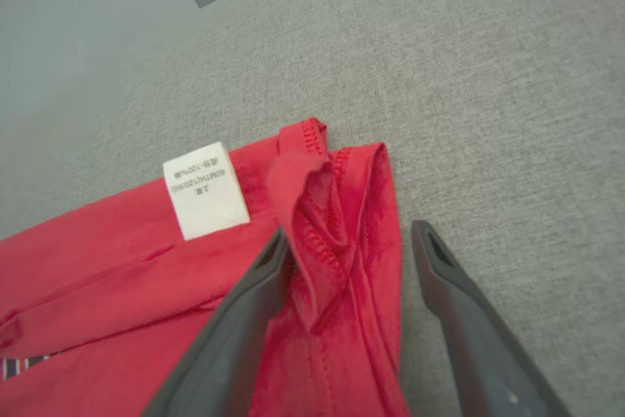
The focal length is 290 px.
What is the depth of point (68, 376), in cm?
11.5
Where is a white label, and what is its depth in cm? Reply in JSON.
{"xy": [206, 189], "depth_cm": 11.5}
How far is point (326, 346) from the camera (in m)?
0.09
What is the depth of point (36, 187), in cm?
21.8
